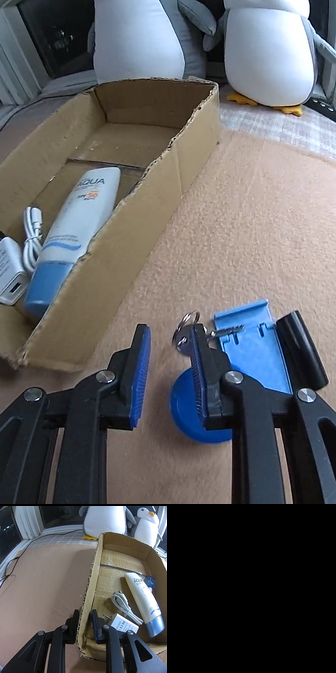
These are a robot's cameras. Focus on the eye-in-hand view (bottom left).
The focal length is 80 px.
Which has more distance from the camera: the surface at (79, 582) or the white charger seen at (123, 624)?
The surface at (79, 582).
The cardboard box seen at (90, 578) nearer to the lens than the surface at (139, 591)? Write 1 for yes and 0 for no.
1
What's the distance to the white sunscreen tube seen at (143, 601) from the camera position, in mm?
106 mm.
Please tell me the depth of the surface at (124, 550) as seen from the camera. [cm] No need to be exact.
20 cm.
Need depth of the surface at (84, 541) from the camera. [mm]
255 mm.
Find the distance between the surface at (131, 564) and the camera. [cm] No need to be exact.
18 cm.
